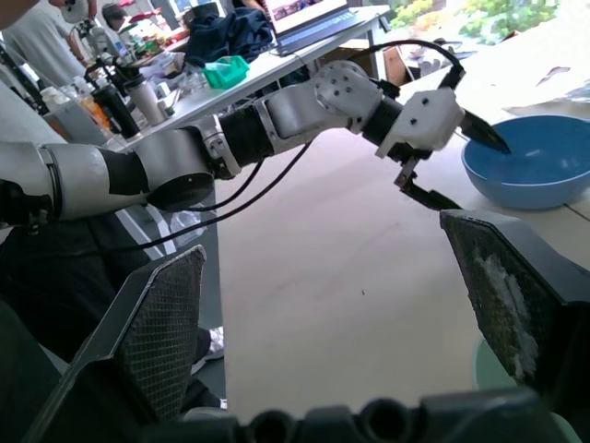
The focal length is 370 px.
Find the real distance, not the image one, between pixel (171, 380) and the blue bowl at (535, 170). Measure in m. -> 0.465 metres
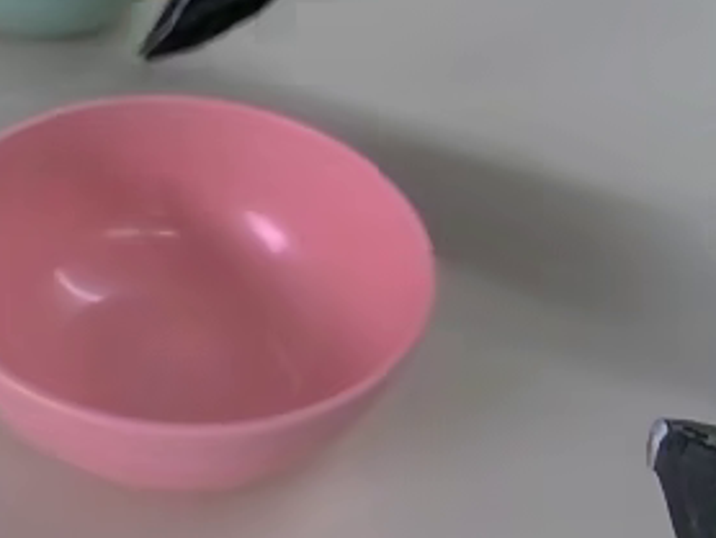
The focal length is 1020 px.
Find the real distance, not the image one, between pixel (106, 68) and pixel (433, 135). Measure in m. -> 0.122 metres
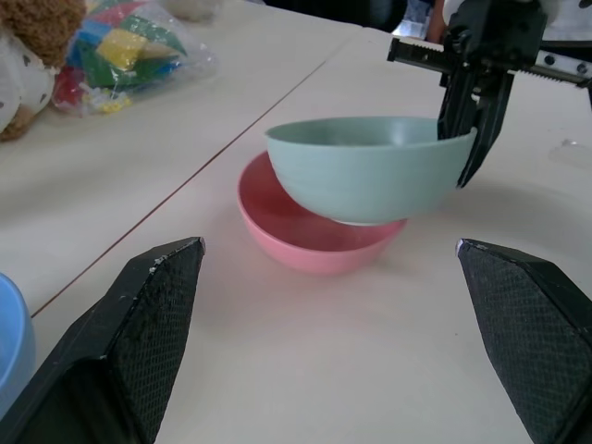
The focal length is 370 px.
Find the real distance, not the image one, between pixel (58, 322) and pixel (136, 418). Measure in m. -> 0.203 metres
